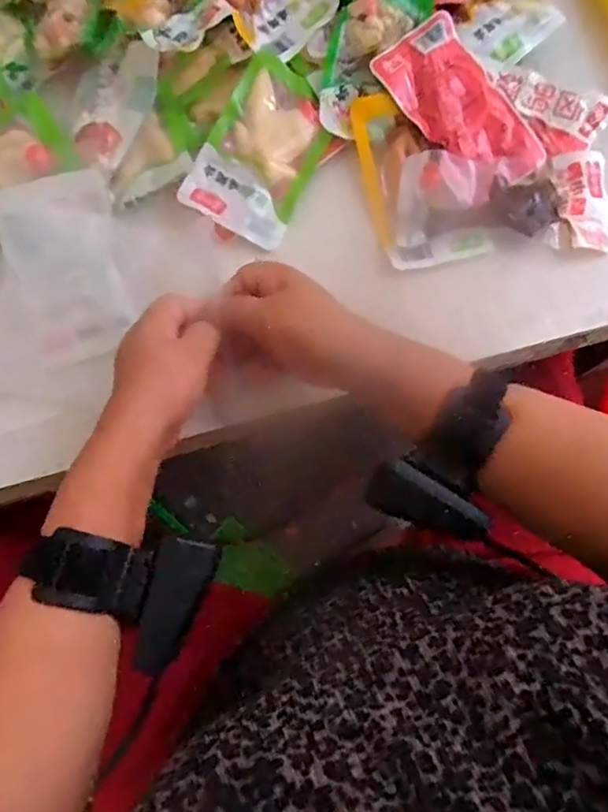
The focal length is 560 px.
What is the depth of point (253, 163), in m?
0.421
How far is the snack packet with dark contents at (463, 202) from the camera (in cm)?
42.8
